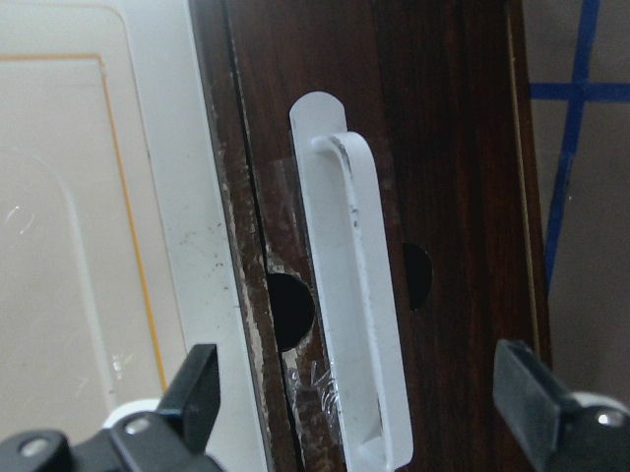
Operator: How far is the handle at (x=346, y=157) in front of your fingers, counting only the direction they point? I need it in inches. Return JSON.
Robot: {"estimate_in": 1.9}
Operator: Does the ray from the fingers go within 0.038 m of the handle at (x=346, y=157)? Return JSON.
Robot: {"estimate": false}
